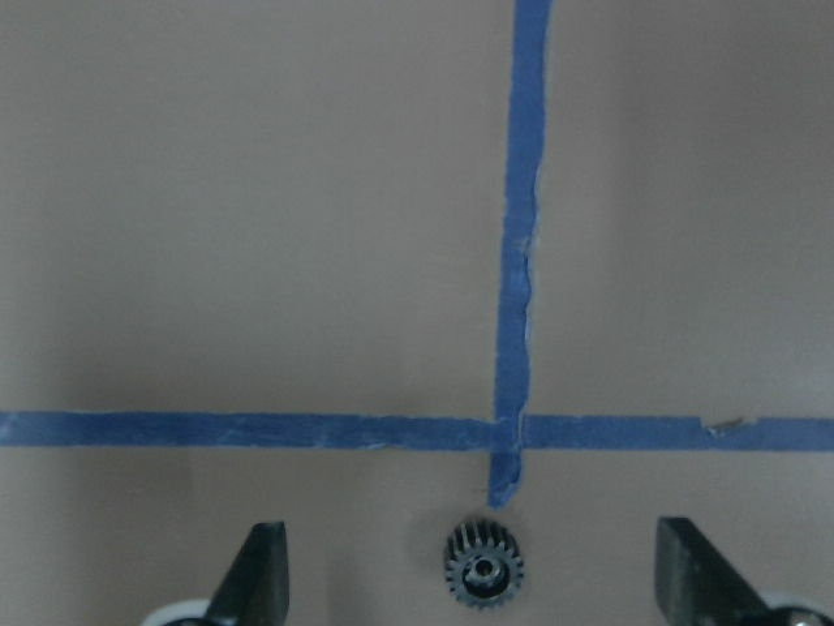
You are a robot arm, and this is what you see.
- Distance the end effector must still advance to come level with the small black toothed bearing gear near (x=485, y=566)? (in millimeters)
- ~12 millimeters.
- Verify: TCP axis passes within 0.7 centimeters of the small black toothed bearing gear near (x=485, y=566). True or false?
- False.
